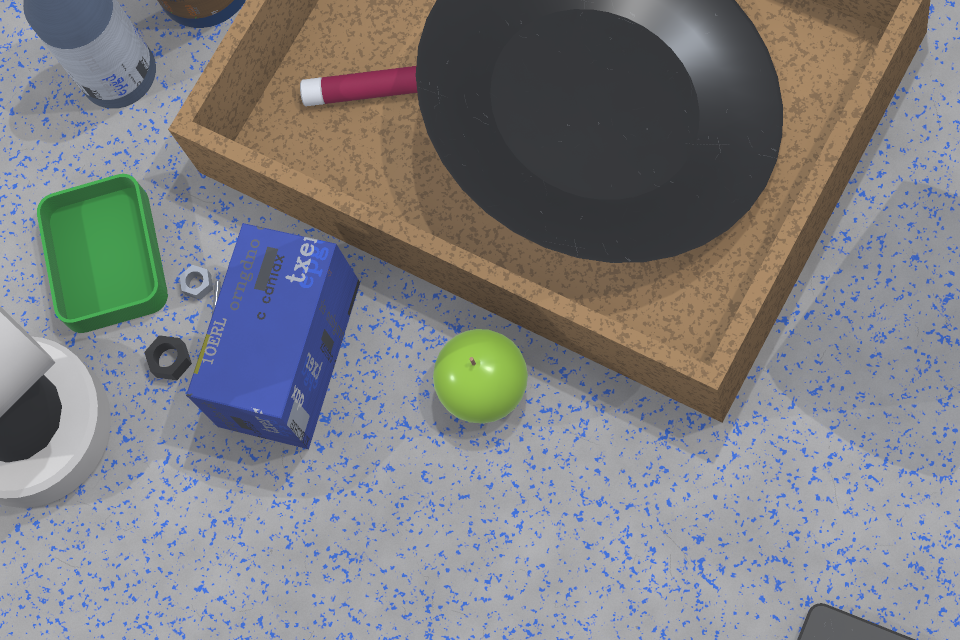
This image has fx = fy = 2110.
How far away from the viewer does the nut at (162, 347) sit, in m?
1.40 meters
Depth of the box at (274, 336) from the viewer, in m?
1.32 meters
From this vantage point, how far off is the tray at (101, 253), in m?
1.44 meters
